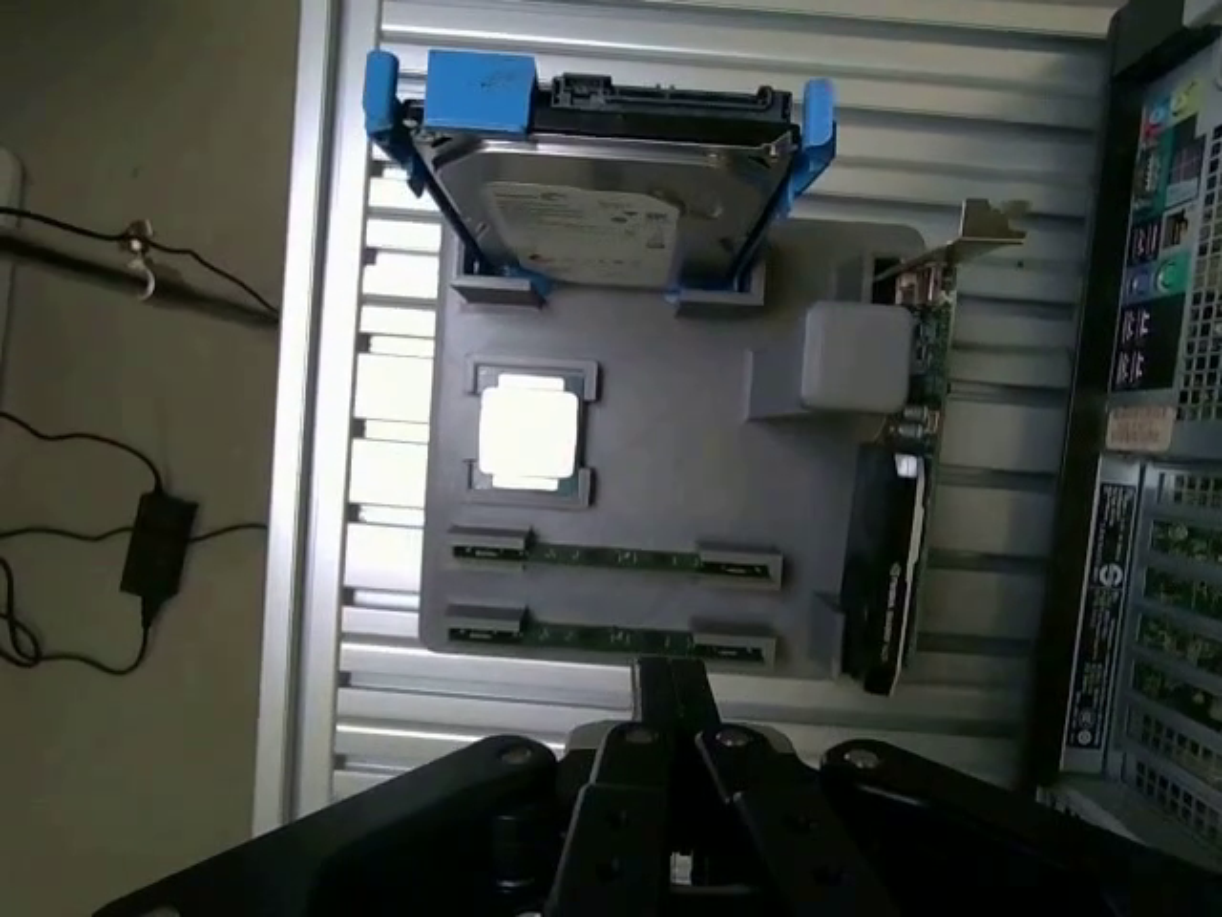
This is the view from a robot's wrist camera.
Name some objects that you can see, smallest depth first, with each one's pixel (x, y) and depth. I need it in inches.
1. hard drive: [568, 178], 8.2 in
2. green RAM stick: [468, 623], 12.7 in
3. green RAM stick: [535, 553], 13.0 in
4. gray plastic tray: [674, 461], 13.4 in
5. black power adapter: [163, 528], 46.8 in

